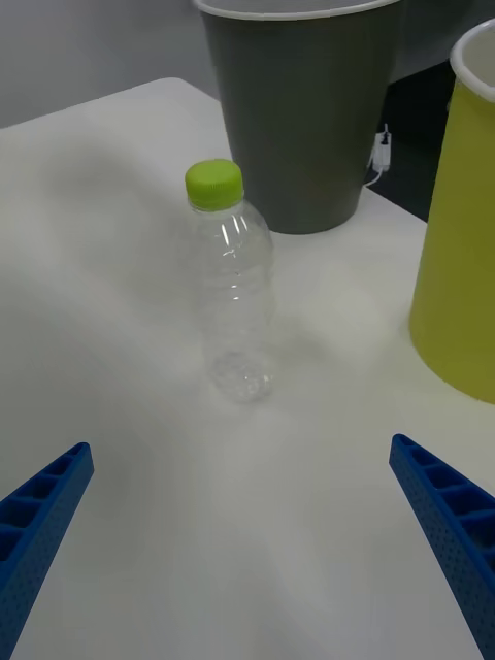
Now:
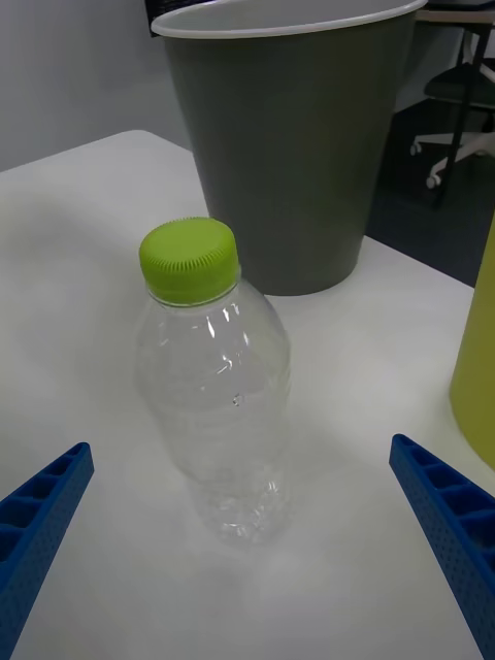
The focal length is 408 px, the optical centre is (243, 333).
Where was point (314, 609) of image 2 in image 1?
[284, 444]
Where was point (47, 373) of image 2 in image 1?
[97, 284]
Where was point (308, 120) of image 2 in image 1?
[314, 87]
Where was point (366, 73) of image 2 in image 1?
[363, 50]
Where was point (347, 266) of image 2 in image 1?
[345, 213]
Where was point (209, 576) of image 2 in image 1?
[214, 421]
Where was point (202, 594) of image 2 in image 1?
[208, 431]
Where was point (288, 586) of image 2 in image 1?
[268, 430]
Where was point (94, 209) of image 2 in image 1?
[132, 152]
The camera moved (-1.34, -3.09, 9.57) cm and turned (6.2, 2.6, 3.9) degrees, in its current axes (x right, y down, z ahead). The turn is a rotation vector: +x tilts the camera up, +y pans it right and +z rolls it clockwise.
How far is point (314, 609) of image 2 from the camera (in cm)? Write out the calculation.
Match in image 1: (284, 444)
Lens distortion: too large to triangulate
Depth by eye ≈ 22.4 cm
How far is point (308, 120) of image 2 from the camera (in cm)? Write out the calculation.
Match in image 1: (314, 87)
Lens distortion: small
Without the rotation = (314, 87) rotated by (-6.2, -2.6, -3.9) degrees = (277, 142)
Shift in x = 277 − 308 = -31 px
Pixels from centre = 277 − 243 = 34 px
Depth = (focal length × move right − pixels from centre × move ahead) ÷ shift = (408 × (-1.34) − 34 × 9.57) ÷ (-31) = (-546.72 − 325.38) ÷ (-31) = -872.1 ÷ (-31) = 28.1 cm
